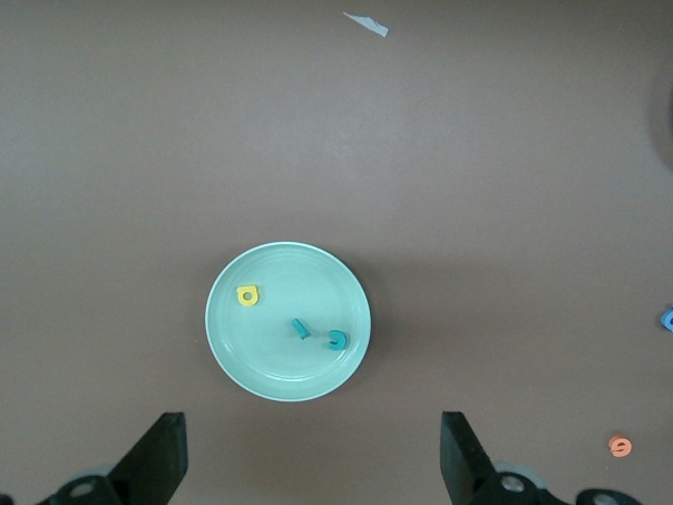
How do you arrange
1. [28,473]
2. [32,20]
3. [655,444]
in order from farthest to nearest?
1. [28,473]
2. [655,444]
3. [32,20]

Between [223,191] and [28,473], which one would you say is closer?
[223,191]

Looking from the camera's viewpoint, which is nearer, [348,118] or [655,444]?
[348,118]

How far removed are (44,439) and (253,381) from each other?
12.10 inches

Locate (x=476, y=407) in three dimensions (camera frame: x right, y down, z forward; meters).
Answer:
(0.180, 0.199, 0.548)

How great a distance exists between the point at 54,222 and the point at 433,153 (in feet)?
1.541

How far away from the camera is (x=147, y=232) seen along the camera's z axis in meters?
0.531

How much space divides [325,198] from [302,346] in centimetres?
18.3

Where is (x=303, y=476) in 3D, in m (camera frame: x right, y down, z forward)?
(-0.044, 0.299, 0.571)

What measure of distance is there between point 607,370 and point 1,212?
781 mm

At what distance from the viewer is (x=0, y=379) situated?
565mm

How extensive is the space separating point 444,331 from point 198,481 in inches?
15.15

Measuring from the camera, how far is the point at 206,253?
20.94 inches

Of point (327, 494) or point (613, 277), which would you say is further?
point (327, 494)

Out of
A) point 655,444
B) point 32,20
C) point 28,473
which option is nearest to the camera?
point 32,20

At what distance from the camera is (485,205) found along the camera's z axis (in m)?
0.512

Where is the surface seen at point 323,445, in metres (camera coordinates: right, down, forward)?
(-0.017, 0.254, 0.563)

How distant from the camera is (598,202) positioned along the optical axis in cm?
50.6

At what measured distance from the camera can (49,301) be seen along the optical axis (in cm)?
54.7

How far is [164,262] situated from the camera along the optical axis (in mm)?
535

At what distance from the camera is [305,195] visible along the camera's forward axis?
1.698ft

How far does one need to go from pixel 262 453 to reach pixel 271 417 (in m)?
0.053

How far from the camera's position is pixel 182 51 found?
49.9 cm
